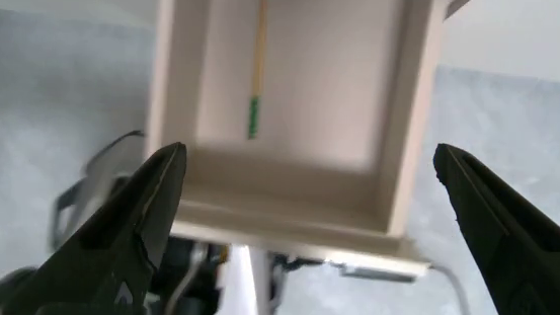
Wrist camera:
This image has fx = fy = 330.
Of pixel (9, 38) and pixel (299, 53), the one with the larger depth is pixel (9, 38).
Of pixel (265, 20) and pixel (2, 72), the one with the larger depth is pixel (2, 72).
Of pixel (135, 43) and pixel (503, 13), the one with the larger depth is pixel (135, 43).
